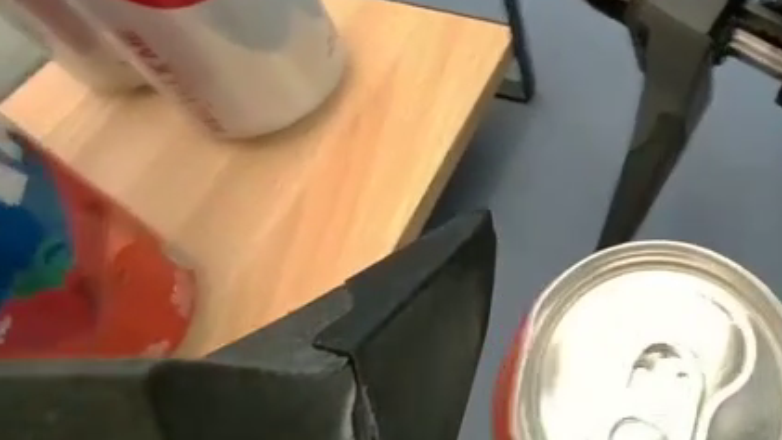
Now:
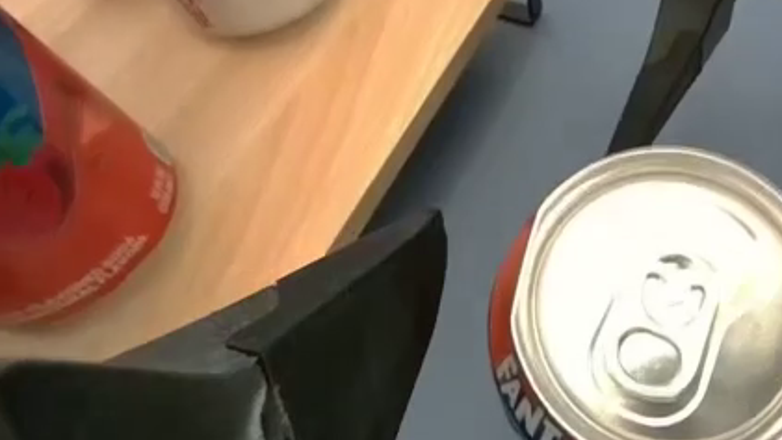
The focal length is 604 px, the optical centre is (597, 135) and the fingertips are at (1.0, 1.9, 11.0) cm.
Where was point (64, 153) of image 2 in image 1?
[91, 271]
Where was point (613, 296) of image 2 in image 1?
[605, 385]
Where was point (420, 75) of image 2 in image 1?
[422, 164]
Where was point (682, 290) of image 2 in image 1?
[668, 378]
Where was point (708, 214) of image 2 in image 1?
[692, 300]
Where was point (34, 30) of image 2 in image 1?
[57, 149]
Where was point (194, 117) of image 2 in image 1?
[207, 220]
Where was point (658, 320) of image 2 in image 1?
[647, 408]
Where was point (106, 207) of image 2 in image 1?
[131, 317]
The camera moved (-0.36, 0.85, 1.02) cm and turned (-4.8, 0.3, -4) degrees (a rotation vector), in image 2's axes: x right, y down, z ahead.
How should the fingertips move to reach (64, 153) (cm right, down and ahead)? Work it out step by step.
Same point in image 1: (91, 271)
Lens distortion: small
With the camera's turn undone = (91, 271) rotated by (4.8, -0.3, 4) degrees = (86, 184)
Shift in y = 184 - 153 = 31 px
Pixels from centre = 184 - 135 = 49 px
Depth = (focal length · move down - pixels from centre · move ahead) / shift = (604 · 0.85 - 49 · 1.02) / 31 = (513.4 - 49.98) / 31 = 463.42 / 31 = 14.9 cm
Right of the camera ≈ -13.4 cm
Down from the camera ≈ 0.4 cm
Offset = (right, down, depth) - fingertips = (-13.4, 0.4, 14.9) - (1.0, 1.9, 11.0) = (-14.4, -1.5, 3.9) cm
Between the fingers? no
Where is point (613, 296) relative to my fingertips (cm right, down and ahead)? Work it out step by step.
Same point in image 1: (605, 385)
Lens distortion: small
With the camera's turn undone = (605, 385) rotated by (4.8, -0.3, 4) degrees = (586, 327)
Shift in y = 327 - 296 = 31 px
Pixels from centre = 327 - 135 = 192 px
Depth = (focal length · move down - pixels from centre · move ahead) / shift = (604 · 0.85 - 192 · 1.02) / 31 = (513.4 - 195.84) / 31 = 317.56 / 31 = 10.2 cm
Right of the camera = (x - centre x) · depth / focal length = (613 - 597) · 10.2 / 604 = 0.3 cm
Down from the camera = (y - centre y) · depth / focal length = (296 - 135) · 10.2 / 604 = 2.7 cm
Offset = (right, down, depth) - fingertips = (0.3, 2.7, 10.2) - (1.0, 1.9, 11.0) = (-0.7, 0.8, -0.8) cm
Between the fingers? yes
